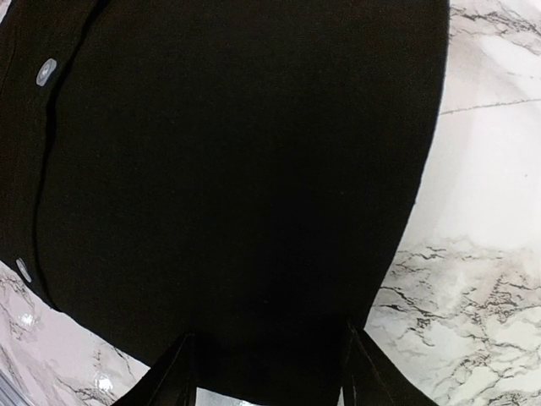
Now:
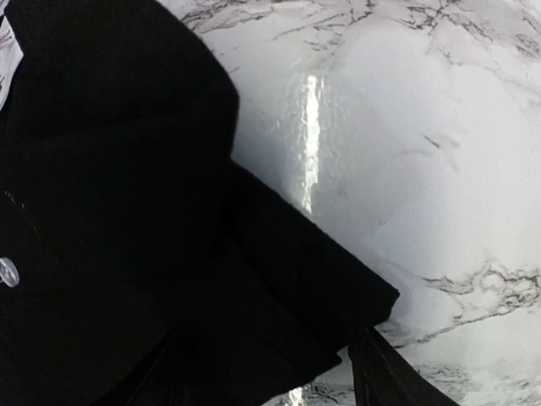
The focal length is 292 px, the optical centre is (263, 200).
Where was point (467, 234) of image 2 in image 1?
out of view
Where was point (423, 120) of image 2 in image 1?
out of view
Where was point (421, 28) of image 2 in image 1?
out of view
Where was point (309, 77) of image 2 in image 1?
out of view
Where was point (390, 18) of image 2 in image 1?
out of view
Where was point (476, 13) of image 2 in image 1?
out of view
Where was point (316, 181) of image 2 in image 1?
out of view
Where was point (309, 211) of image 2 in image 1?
out of view
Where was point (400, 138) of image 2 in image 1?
out of view
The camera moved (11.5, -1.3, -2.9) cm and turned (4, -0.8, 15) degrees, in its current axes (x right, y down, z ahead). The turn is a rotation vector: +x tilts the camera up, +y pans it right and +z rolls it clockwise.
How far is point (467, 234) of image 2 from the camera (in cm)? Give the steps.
Same point in image 1: out of view, so can't triangulate
Depth ≈ 8.7 cm
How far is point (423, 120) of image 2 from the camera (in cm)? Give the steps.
Same point in image 1: out of view, so can't triangulate
Depth ≈ 9.1 cm
